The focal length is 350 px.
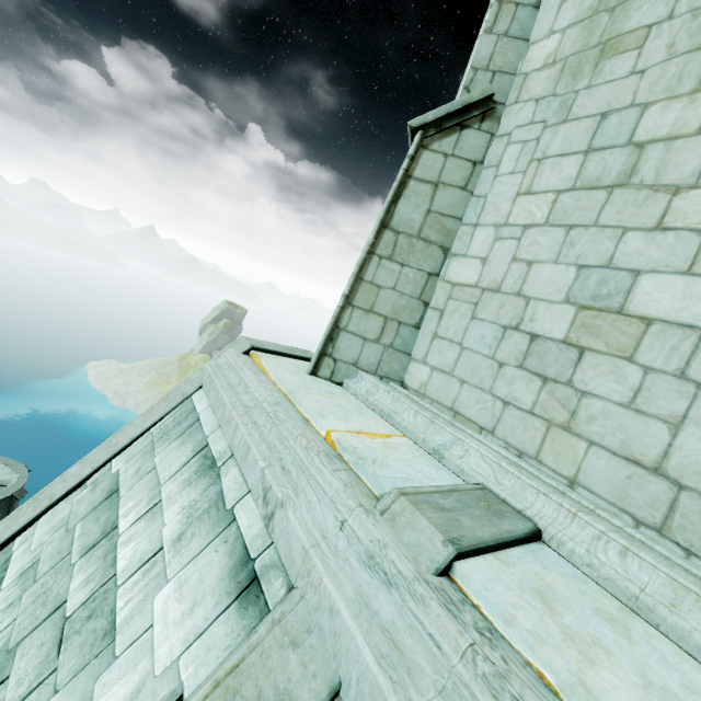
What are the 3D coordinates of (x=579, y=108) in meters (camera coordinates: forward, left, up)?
(3.44, -2.25, 2.37)

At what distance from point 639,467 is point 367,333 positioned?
10.0 feet

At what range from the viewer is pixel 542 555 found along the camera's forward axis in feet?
7.61

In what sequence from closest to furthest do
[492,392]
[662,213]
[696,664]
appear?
[696,664] → [662,213] → [492,392]

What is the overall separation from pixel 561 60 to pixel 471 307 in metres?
2.73

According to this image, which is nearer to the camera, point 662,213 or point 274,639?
point 274,639

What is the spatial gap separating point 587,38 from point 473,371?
3533 millimetres

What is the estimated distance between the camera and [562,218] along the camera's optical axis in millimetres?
3367

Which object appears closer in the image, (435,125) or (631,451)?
(631,451)

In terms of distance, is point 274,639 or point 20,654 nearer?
point 274,639

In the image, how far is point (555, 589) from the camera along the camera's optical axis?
2.01 m

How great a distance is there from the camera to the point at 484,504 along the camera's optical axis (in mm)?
2607

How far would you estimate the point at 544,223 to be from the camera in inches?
138

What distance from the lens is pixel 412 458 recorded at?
319 centimetres

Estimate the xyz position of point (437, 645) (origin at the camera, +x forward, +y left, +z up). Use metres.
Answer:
(1.60, -0.40, -1.35)

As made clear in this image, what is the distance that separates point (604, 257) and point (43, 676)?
18.2 feet

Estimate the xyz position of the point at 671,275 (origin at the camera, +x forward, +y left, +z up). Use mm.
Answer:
(2623, -2406, 561)

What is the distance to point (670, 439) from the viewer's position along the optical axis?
8.04 feet

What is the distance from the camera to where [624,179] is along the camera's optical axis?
3.01 meters

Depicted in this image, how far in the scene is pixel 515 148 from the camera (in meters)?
3.95

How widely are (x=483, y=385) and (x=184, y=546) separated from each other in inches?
124

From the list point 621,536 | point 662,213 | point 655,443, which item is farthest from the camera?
point 662,213

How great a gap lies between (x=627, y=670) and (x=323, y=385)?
357 cm
